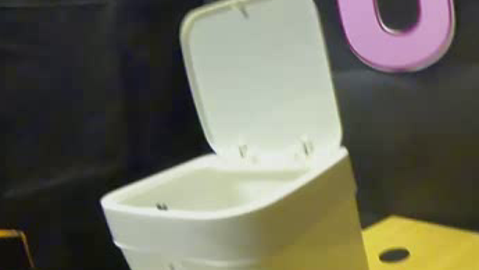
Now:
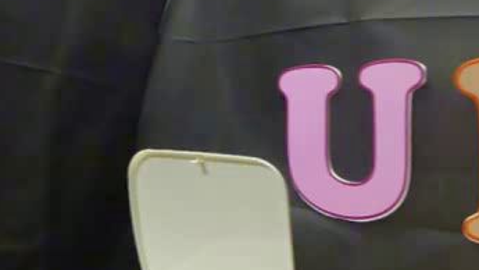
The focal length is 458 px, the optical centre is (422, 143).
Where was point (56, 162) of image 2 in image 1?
[130, 84]
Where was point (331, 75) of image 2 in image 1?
out of view
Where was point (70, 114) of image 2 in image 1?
[135, 39]
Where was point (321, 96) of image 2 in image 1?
out of view
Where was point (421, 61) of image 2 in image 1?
out of view
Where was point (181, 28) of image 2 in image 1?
out of view
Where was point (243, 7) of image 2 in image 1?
out of view
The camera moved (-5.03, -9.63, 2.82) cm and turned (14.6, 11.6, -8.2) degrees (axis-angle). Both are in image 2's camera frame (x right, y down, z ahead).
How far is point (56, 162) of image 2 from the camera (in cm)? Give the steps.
In image 1: (130, 84)
Lens distortion: too large to triangulate
Depth by eye ≈ 73.9 cm
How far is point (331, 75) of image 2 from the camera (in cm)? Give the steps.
In image 1: out of view, so can't triangulate
Depth by eye ≈ 75.8 cm
